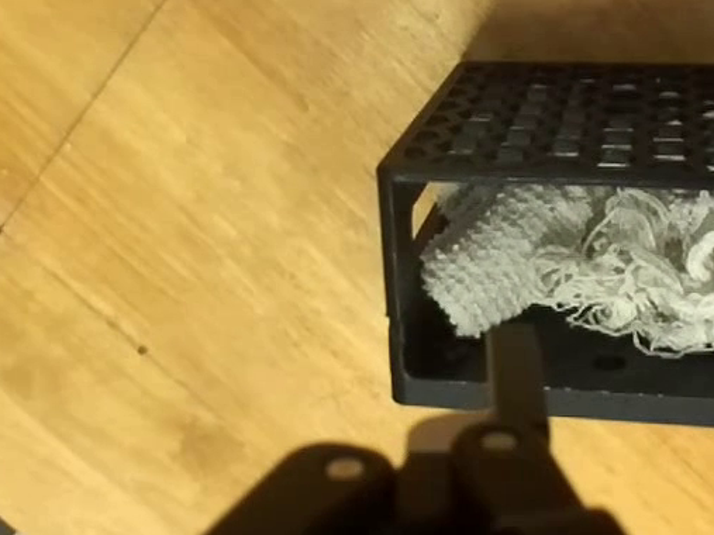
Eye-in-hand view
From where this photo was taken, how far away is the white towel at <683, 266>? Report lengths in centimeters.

29.1 centimeters

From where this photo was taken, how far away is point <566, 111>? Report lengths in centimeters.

33.1 centimeters

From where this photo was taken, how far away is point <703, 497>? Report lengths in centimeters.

46.5 centimeters

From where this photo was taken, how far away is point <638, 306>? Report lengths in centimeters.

29.9 centimeters

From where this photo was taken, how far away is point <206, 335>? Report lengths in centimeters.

50.1 centimeters

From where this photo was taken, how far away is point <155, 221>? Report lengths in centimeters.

48.2 centimeters

